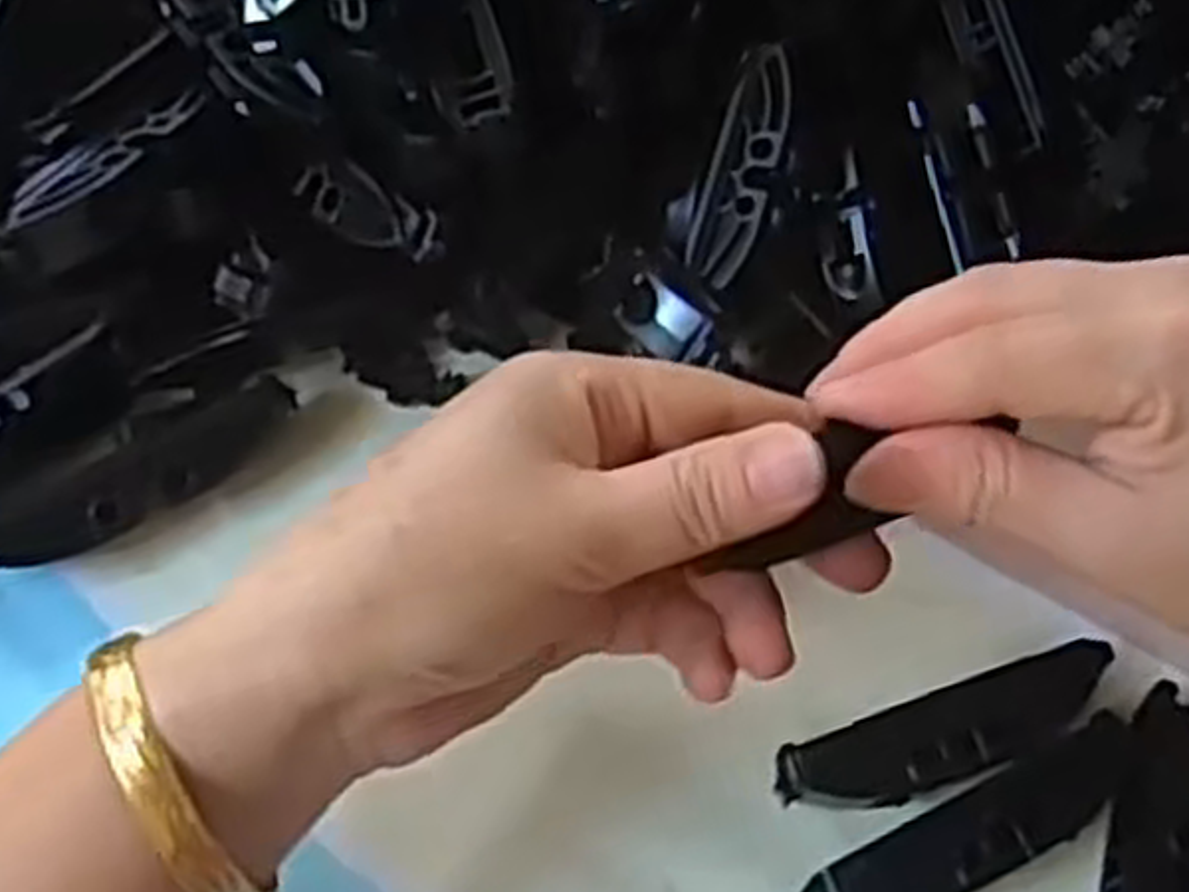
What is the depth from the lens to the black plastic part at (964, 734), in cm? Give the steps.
Edges: (774, 785), (1113, 659)
True size across the line of sight ~ 8.0 cm
Size in pixels = sqrt((1113 - 774)**2 + (785 - 659)**2) = 362 px
Focal length ~ 1480 px
Depth = focal length * true size / size in pixels = 1480 * 8.0 / 362 = 32.7 cm
